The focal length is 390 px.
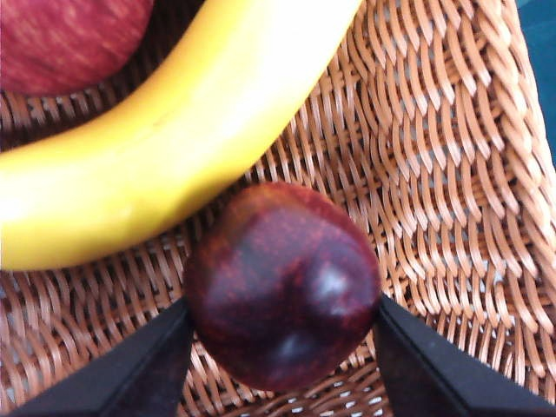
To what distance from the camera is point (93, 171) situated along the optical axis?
11.0 cm

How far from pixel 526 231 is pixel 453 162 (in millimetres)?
31

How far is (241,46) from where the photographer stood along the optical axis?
0.113 metres

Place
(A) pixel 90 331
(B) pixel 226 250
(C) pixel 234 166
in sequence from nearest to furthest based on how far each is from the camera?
(B) pixel 226 250
(C) pixel 234 166
(A) pixel 90 331

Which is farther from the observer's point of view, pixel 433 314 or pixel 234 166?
pixel 433 314

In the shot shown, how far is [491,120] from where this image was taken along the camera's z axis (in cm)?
12.0

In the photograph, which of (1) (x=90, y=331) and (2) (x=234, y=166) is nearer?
(2) (x=234, y=166)

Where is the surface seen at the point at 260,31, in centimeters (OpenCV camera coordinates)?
(-0.7, -5.0, 11.1)

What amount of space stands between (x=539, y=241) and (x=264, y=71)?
0.095 m

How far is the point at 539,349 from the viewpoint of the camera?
0.421ft

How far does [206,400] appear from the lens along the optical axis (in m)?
0.160

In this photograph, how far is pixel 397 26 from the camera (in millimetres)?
139

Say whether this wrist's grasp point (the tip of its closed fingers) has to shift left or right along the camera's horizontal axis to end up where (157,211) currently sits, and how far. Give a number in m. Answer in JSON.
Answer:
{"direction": "left", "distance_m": 0.039}

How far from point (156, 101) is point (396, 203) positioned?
9.8 cm

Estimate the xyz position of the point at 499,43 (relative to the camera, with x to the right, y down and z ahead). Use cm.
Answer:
(6.2, -4.8, 11.4)

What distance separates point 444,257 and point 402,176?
0.112 ft

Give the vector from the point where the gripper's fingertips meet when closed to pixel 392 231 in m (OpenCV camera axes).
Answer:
(0.044, -0.020, 0.043)

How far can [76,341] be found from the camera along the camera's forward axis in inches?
5.84

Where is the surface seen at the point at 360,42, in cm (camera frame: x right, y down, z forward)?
(2.9, -6.5, 15.5)

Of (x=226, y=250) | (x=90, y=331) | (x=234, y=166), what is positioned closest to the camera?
(x=226, y=250)

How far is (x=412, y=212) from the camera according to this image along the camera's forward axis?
0.511 feet

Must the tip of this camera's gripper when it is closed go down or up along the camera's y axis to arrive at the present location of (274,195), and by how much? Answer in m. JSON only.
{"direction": "up", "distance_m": 0.033}

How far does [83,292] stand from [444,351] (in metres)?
0.129

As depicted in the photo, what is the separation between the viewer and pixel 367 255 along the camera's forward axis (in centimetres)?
10.4

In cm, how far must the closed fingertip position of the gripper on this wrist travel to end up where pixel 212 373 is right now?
6.1

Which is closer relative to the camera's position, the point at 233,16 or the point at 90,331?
the point at 233,16

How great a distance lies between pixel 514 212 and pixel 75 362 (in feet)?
0.523
